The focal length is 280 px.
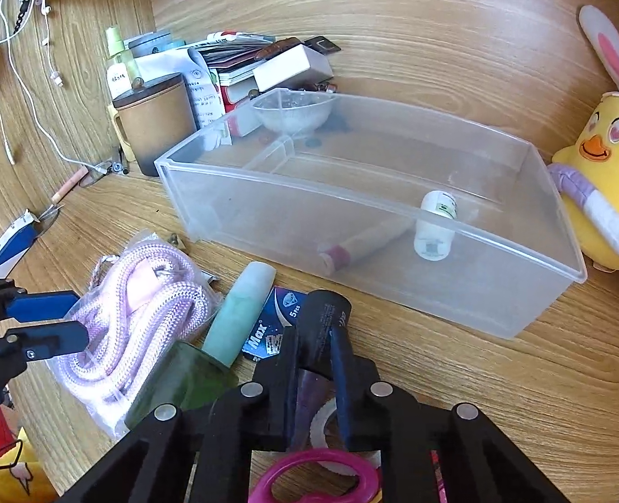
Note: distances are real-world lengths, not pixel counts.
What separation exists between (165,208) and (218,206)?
0.125 metres

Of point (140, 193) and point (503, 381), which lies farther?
point (140, 193)

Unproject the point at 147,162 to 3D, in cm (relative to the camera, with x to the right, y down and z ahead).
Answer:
(-19.5, -11.0, 28.5)

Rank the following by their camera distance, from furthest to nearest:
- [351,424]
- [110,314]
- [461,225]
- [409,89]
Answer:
[409,89] > [110,314] > [461,225] > [351,424]

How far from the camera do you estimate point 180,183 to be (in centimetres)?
16.6

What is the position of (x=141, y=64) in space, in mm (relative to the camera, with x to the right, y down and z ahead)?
(-221, -252, 258)

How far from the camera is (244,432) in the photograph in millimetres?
60

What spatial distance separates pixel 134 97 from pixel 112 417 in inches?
11.43

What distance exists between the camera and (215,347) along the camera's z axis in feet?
0.467

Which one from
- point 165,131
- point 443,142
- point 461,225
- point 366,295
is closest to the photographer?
point 461,225

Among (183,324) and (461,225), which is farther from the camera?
(183,324)

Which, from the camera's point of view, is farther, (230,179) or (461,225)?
(230,179)

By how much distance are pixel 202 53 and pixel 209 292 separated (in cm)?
26.4

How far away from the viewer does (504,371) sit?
126mm

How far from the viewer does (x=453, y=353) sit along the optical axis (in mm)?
140

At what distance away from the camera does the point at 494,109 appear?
24.5 centimetres

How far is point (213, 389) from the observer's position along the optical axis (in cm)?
10.6

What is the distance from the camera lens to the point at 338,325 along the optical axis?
0.447 feet

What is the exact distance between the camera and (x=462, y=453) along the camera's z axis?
49 millimetres

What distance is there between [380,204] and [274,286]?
0.094m

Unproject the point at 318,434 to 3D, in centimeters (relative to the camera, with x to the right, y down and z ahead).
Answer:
(0.4, 7.6, 9.8)

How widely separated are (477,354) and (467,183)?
167 millimetres

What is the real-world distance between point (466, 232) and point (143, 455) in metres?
0.138
